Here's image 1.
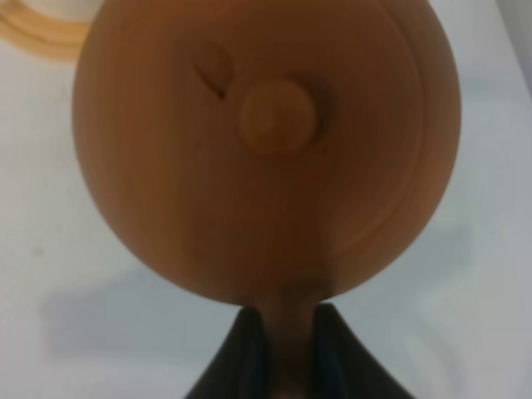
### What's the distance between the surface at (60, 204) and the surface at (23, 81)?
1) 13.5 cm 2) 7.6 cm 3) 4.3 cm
3

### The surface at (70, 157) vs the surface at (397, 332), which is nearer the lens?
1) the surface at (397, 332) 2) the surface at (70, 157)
2

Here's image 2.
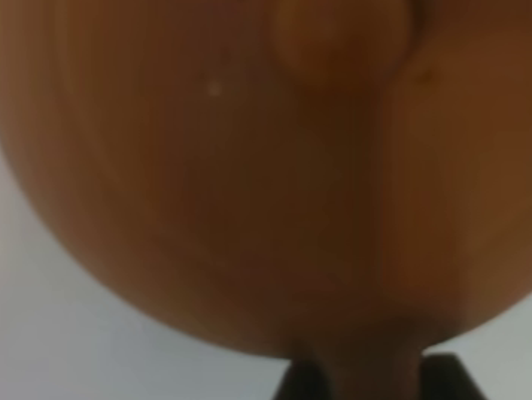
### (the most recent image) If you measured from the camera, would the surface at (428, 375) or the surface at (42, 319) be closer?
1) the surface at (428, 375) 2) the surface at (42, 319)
1

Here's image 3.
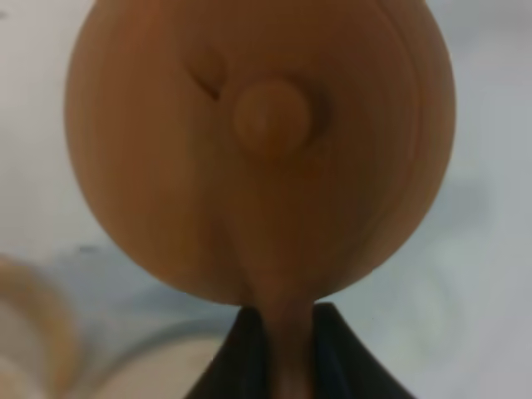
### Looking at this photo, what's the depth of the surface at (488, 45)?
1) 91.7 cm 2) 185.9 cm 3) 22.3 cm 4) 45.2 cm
3

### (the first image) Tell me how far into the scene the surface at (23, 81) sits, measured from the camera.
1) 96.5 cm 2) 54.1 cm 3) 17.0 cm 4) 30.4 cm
3

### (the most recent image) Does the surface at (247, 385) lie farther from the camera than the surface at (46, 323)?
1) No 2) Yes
1

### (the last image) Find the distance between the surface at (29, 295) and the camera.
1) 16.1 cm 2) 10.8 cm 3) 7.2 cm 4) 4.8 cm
1

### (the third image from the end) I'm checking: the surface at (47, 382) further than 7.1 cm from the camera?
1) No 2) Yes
2

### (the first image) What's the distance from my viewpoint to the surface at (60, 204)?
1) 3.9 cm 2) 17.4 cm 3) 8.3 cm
2

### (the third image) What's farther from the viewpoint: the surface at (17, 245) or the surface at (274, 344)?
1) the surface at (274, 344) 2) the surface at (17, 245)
2

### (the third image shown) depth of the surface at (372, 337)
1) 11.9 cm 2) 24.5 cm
2

